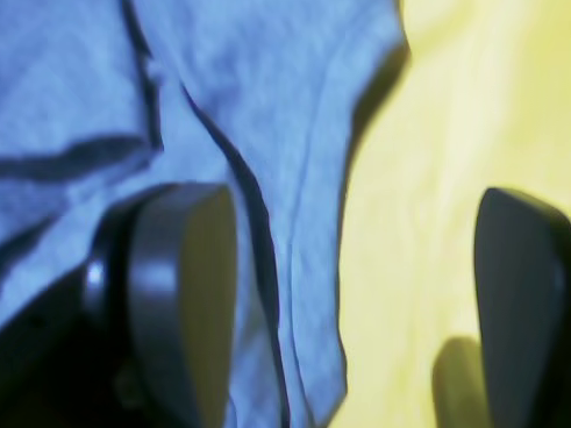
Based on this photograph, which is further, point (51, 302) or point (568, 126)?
point (568, 126)

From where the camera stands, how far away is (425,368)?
241mm

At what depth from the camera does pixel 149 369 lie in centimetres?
8.7

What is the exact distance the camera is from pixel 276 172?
10.43 inches

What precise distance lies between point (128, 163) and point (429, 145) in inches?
4.97

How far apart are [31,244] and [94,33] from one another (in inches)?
3.74

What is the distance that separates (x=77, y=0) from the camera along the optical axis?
295mm

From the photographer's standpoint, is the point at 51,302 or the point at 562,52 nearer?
the point at 51,302

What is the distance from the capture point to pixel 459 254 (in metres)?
0.244

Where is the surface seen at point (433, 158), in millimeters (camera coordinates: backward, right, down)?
(-252, 59, -22)

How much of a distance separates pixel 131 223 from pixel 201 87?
0.195m

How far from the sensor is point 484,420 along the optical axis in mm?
233

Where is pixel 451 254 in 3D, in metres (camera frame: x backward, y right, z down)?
(-0.245, 0.066, 0.016)

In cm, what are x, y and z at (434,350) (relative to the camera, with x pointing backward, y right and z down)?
(-24.1, 5.8, 5.3)

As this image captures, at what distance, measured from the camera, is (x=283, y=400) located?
0.249 metres

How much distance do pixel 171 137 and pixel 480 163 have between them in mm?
128

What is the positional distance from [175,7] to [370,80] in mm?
90

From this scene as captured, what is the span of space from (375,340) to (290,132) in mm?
91

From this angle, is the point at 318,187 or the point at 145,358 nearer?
the point at 145,358

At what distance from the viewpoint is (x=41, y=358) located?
0.075 meters

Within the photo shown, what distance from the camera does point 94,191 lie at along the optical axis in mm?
282
